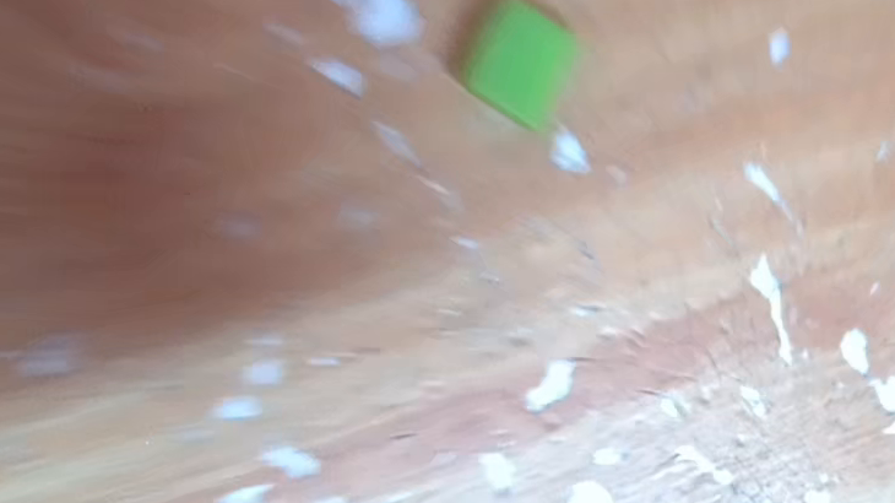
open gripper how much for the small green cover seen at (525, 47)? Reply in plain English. For the small green cover seen at (525, 47), the width is 1.9 cm.
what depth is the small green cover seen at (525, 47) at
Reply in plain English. From the viewpoint of this photo, the small green cover seen at (525, 47) is 15.6 cm away.
